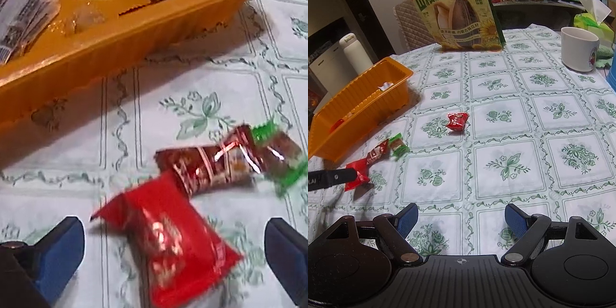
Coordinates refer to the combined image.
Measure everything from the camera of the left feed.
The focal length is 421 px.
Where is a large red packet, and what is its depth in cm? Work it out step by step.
Pixel: (179, 245)
Endpoints: (134, 187), (204, 293)
Span in pixels = √((204 - 134)² + (293 - 187)²) = 127 px
Actual span ≈ 5.5 cm
Depth = focal length × actual span / span in pixels = 421 × 5.5 / 127 = 18.2 cm
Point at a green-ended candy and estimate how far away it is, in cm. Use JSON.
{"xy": [282, 160], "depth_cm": 22.3}
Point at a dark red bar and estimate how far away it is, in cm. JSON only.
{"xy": [209, 163], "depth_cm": 21.2}
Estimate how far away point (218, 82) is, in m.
0.26
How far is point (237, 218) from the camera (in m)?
0.21
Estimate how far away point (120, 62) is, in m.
0.25
